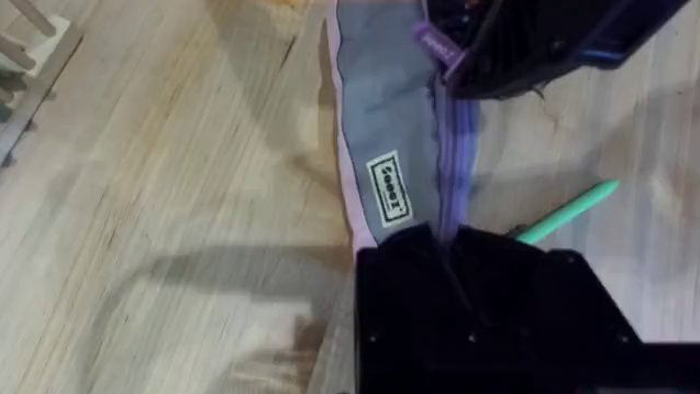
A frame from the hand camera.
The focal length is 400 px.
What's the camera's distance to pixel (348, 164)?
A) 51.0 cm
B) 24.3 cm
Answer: B
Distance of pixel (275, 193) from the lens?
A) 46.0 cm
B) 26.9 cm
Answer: B
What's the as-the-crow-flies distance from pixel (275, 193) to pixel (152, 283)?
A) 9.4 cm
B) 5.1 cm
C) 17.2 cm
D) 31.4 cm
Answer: A
